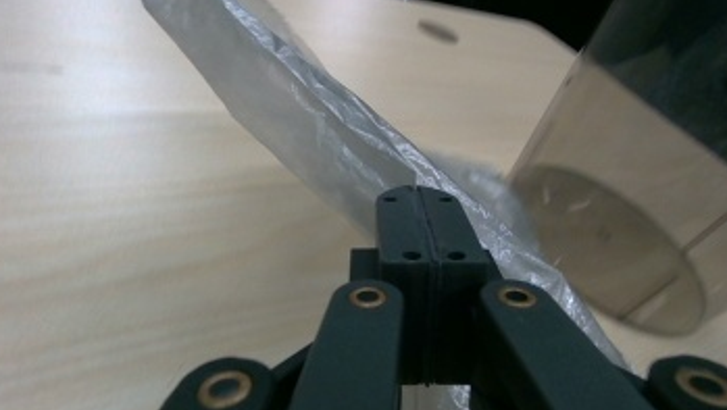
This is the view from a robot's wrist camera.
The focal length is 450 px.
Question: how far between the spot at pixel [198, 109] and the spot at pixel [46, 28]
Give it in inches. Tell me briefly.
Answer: They're about 4.1 in apart.

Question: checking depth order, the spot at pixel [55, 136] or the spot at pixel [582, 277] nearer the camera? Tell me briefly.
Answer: The spot at pixel [55, 136].

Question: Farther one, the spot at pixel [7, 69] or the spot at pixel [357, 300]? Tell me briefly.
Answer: The spot at pixel [7, 69] is deeper.

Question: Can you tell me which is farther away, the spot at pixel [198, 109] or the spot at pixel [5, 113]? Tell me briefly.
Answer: The spot at pixel [198, 109], by depth.

